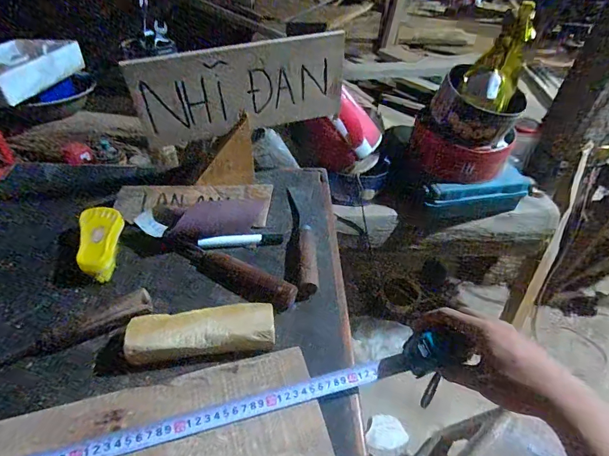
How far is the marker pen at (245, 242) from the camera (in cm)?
60.5
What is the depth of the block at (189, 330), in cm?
45.6
